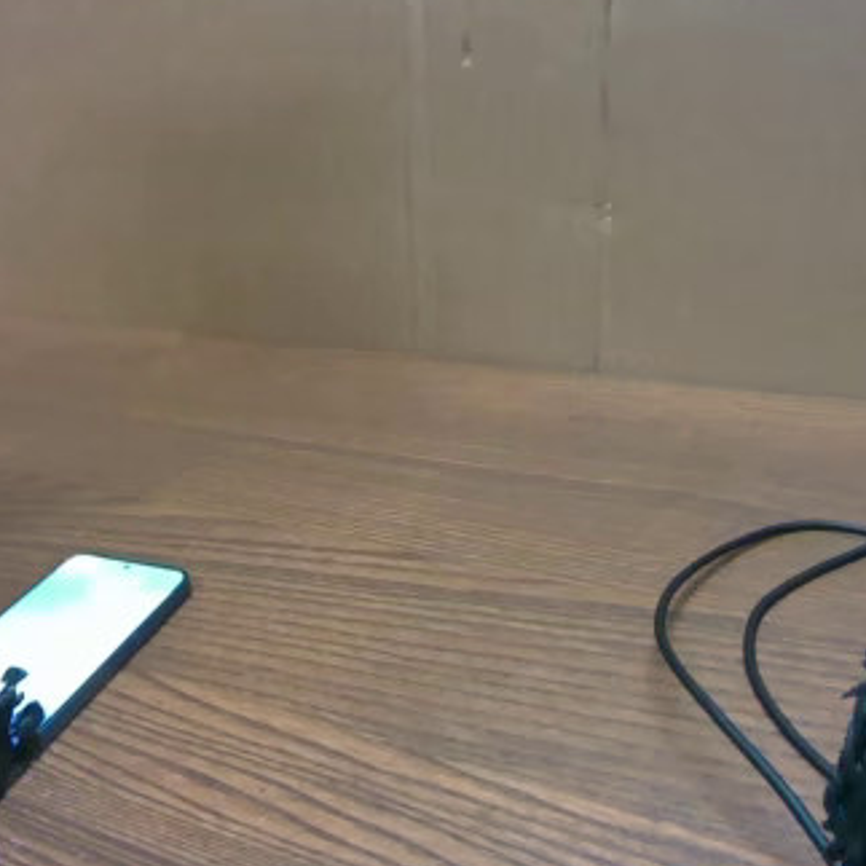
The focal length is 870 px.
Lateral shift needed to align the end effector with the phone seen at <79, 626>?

Should be 16.6 centimetres to the left.

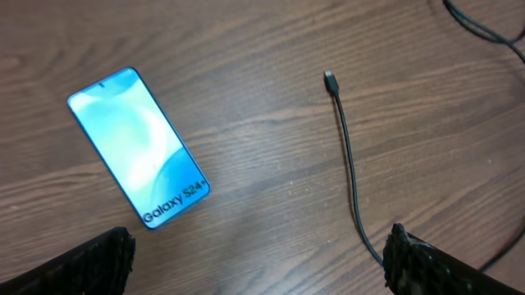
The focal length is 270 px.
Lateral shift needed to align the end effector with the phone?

Should be 11.2 centimetres to the left.

